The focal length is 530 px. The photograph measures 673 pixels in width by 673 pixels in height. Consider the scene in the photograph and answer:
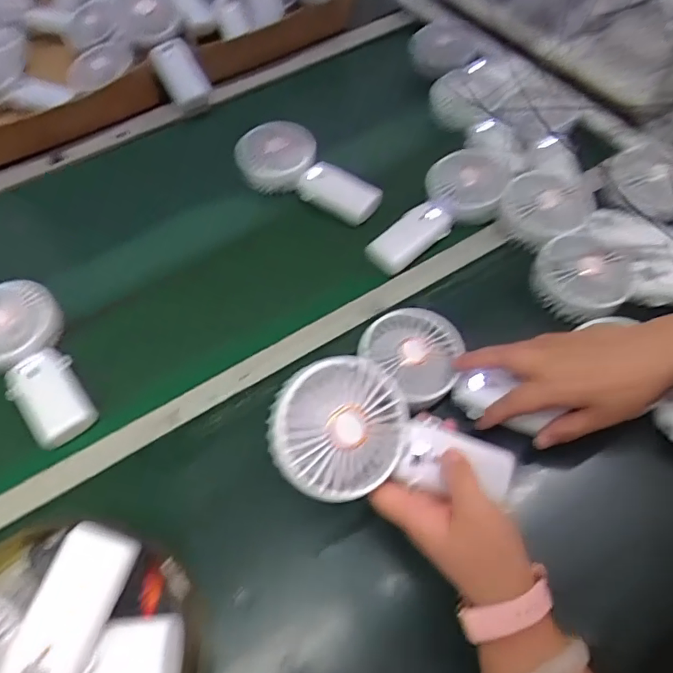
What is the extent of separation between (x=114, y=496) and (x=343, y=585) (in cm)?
20.3

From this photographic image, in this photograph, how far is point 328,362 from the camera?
343 millimetres

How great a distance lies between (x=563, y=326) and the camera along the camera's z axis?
512 mm

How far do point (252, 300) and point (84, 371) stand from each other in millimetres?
203

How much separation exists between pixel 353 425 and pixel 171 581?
7.30 inches

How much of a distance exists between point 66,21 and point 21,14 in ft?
0.38

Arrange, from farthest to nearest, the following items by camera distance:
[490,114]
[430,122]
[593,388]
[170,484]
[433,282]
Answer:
[430,122], [490,114], [433,282], [170,484], [593,388]

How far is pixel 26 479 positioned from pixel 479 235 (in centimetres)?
50.8

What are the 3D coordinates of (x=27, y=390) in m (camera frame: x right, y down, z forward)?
(-0.288, 0.051, 0.496)

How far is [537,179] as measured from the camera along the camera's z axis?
1.828 feet

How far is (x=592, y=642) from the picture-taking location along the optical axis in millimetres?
510

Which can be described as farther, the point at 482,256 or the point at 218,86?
the point at 218,86

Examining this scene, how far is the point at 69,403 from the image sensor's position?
488 mm

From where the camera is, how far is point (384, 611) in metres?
0.42

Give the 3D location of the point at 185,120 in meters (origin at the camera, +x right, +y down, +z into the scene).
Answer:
(-0.200, -0.286, 0.706)

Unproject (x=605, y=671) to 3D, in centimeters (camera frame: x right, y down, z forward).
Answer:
(25.1, 31.3, 49.7)

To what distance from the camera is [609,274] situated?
0.50 meters

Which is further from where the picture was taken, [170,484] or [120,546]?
[170,484]

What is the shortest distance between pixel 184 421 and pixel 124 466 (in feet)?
0.21

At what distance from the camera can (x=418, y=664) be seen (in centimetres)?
40.3

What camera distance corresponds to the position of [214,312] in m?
0.64

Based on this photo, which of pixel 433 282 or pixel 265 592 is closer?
pixel 265 592

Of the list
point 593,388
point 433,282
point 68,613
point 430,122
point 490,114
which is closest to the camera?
point 68,613
